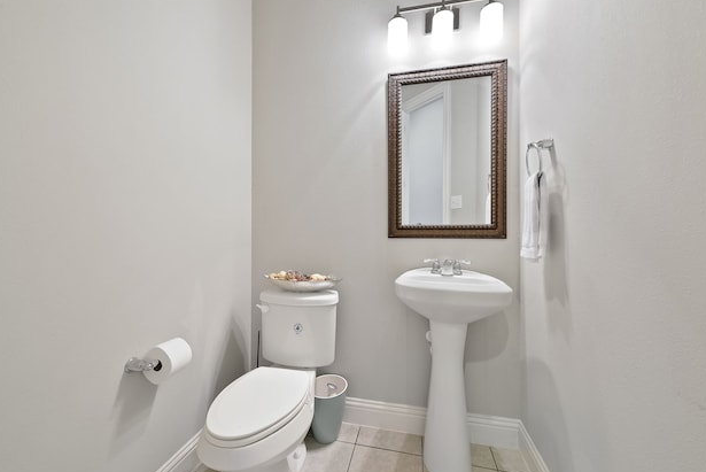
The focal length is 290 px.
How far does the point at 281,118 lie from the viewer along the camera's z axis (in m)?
1.70

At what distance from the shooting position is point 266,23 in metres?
1.71

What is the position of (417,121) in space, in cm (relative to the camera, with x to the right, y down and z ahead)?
(34, -61, 154)

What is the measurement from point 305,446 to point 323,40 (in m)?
2.15

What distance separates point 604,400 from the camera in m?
0.77

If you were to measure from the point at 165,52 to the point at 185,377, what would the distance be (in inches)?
52.8

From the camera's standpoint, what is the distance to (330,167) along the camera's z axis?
163 cm

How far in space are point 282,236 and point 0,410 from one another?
1179 millimetres

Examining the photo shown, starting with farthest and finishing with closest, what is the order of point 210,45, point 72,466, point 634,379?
point 210,45 → point 72,466 → point 634,379

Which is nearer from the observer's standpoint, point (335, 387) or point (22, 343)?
point (22, 343)

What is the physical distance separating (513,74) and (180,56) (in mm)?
1530

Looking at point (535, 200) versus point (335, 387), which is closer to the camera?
point (535, 200)

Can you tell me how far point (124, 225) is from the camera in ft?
3.21

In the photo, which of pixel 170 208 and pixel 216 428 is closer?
pixel 216 428

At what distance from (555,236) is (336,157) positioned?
3.60 ft

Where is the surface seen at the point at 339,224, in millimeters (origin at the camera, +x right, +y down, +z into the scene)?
(-79, -65, 1622)

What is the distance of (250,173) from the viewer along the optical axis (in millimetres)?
1727

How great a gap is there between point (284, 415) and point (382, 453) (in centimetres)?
70

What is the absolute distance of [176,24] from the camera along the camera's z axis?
118 centimetres

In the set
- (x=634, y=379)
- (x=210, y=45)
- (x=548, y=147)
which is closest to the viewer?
(x=634, y=379)

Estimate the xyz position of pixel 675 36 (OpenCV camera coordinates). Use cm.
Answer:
(63, -39, 57)

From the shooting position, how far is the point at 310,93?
5.44 feet

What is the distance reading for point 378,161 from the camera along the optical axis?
157 centimetres
